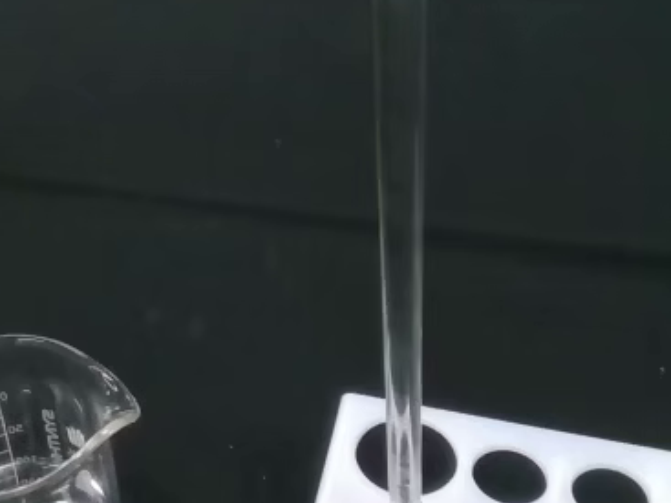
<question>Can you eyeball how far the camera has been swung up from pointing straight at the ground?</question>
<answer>around 49 deg</answer>
